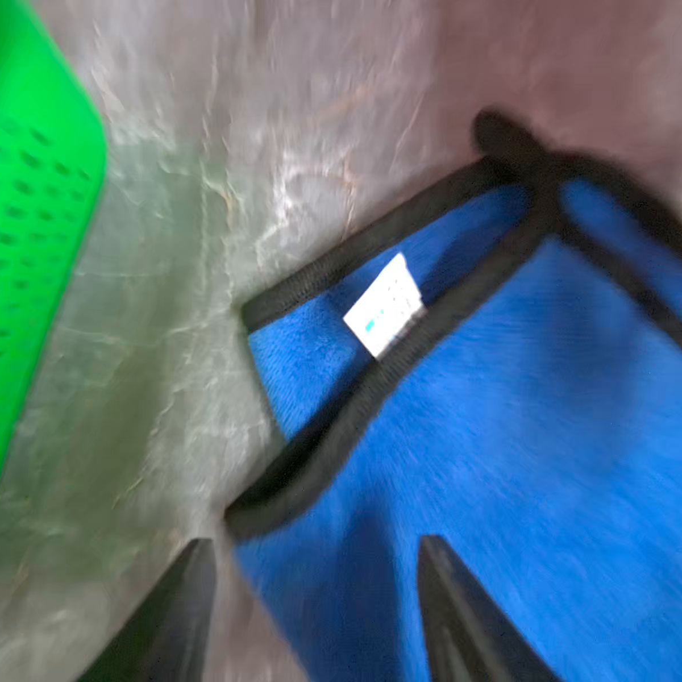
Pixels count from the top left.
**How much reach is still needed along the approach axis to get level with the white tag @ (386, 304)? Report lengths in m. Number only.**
0.050

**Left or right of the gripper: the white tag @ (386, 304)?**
right

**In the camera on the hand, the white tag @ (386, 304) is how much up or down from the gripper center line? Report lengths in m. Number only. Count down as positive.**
-0.042

